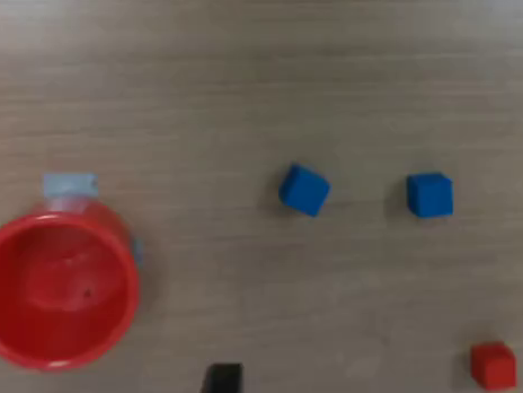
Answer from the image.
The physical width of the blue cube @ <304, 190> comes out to 31 mm.
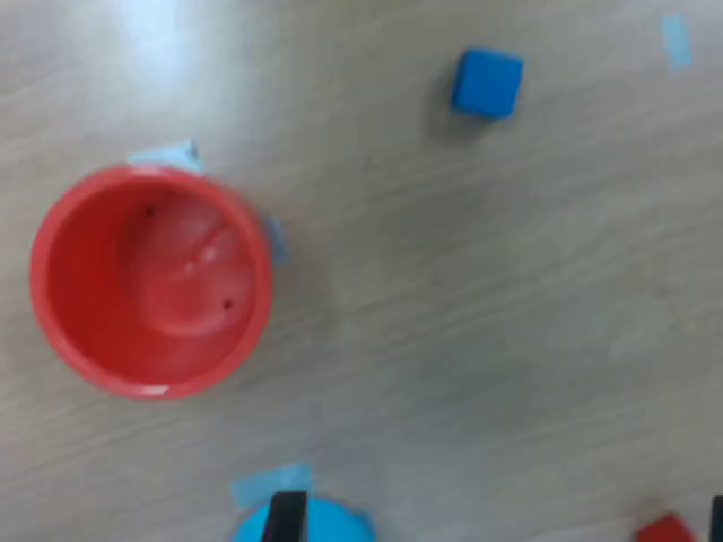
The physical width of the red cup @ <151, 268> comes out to 95 mm.
